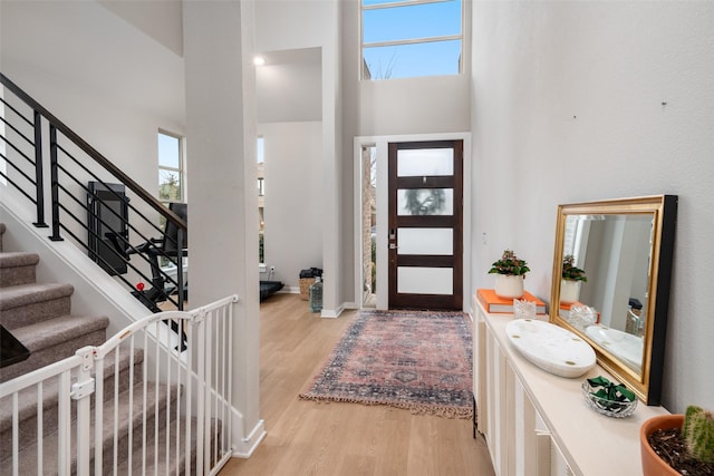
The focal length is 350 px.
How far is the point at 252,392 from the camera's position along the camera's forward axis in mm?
1872

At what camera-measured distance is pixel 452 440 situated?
192 centimetres

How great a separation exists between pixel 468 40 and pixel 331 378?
14.0 feet

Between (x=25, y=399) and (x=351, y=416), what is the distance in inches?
62.3

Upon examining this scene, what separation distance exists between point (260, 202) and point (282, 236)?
0.84 metres

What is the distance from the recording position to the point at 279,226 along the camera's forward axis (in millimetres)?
5457

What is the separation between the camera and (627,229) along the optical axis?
0.97 m

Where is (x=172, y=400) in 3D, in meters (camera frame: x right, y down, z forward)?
(-0.97, 0.86, 1.82)

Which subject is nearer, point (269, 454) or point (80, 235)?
point (269, 454)

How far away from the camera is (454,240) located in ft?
14.4

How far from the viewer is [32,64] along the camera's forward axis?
3604mm

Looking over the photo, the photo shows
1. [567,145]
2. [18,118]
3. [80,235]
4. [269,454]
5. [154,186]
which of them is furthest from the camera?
[154,186]

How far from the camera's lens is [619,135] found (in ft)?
3.46

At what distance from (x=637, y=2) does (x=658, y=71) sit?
0.25m

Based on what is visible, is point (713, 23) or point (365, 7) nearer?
point (713, 23)

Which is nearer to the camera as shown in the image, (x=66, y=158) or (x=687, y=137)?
(x=687, y=137)

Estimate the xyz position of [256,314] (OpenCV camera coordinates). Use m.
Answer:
(-0.56, 0.42, 1.90)

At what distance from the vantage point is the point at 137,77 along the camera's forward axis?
170 inches

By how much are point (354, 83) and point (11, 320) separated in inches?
162

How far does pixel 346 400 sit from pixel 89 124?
4.51 m

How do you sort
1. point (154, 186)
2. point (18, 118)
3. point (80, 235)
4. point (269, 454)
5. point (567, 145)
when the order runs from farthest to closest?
1. point (154, 186)
2. point (80, 235)
3. point (18, 118)
4. point (269, 454)
5. point (567, 145)

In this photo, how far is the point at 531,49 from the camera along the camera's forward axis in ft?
6.12

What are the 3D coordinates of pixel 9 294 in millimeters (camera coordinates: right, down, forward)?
(-1700, 278, 1692)
